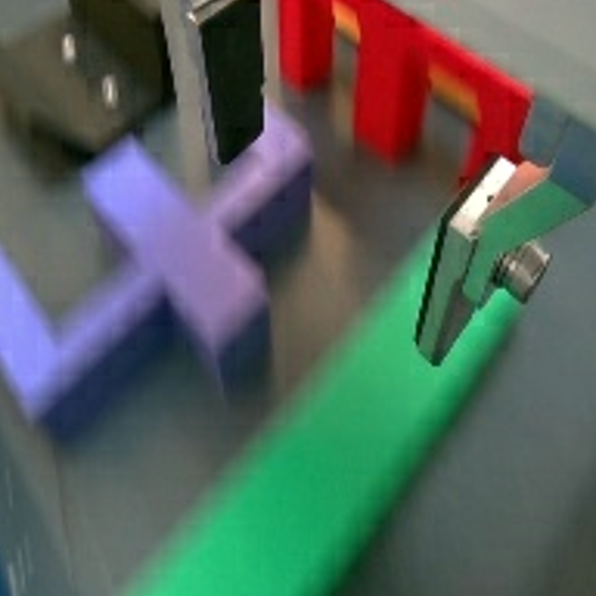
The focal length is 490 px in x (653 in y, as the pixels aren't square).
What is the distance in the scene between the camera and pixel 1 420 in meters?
0.210

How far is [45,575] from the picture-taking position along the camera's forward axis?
7.08 inches

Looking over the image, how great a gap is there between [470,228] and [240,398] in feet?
0.423

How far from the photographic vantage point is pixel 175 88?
32.0cm

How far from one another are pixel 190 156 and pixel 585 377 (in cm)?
22.5

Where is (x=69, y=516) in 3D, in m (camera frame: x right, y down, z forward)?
(-0.091, 0.066, 0.190)

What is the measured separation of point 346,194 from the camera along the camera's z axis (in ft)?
0.892

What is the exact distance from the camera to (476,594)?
0.570 ft

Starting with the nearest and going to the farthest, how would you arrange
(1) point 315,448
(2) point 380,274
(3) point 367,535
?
(1) point 315,448 → (3) point 367,535 → (2) point 380,274

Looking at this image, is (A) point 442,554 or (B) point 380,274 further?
(B) point 380,274

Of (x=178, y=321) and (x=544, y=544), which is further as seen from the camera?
(x=178, y=321)

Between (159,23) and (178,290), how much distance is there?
139 millimetres

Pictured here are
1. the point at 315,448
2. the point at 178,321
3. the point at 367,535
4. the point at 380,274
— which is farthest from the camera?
the point at 380,274

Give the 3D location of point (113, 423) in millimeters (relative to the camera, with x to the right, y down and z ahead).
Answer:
(-80, 41, 209)

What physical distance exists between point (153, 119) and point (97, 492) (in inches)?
7.12

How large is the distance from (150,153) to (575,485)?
254mm

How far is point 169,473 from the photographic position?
198mm

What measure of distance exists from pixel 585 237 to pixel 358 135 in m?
0.131

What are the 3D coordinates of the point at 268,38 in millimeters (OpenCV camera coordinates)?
(-21, -137, 346)

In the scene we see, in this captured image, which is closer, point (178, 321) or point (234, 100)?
point (234, 100)

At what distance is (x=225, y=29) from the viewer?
0.157 m

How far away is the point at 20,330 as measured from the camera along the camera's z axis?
195 mm

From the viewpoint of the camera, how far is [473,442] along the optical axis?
20.2 cm
